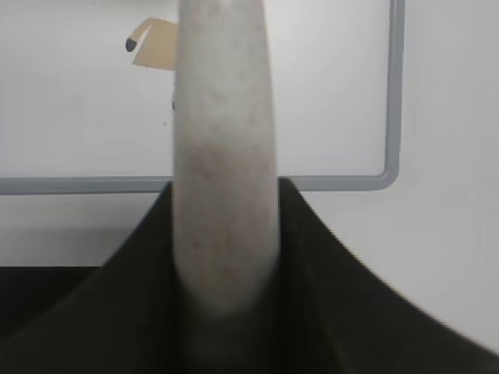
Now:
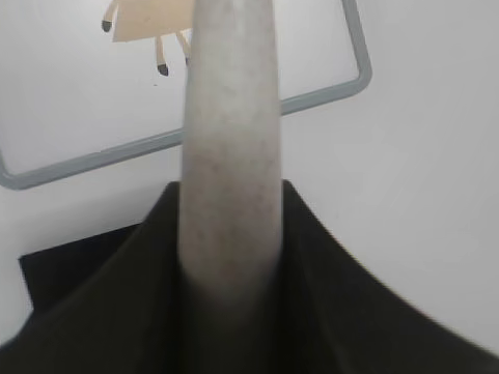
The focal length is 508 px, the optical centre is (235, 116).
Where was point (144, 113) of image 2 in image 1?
[143, 150]
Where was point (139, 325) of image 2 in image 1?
on the gripper
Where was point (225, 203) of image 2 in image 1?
moved
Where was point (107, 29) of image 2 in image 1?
[130, 49]
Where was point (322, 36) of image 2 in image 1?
[356, 120]
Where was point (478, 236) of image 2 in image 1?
hidden
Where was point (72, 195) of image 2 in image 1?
[37, 217]
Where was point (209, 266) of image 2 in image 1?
moved
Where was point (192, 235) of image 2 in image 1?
moved
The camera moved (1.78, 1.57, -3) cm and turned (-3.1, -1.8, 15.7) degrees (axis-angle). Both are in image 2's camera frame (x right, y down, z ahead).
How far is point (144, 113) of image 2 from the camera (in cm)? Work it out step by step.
Match in image 1: (143, 150)
Lens distortion: small
Without the rotation = (143, 150) rotated by (3.1, 1.8, -15.7) degrees = (168, 144)
Shift in y = 144 - 113 = 31 px
Pixels from centre = 144 - 116 = 28 px
Depth = (focal length * move down - pixels from centre * move ahead) / shift = (508 * 1.57 - 28 * (-3)) / 31 = (797.56 - (-84)) / 31 = 881.56 / 31 = 28.4 cm
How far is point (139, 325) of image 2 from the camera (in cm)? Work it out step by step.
Match in image 1: it moves with the camera, so can't triangulate
Depth by eye: about 6.6 cm
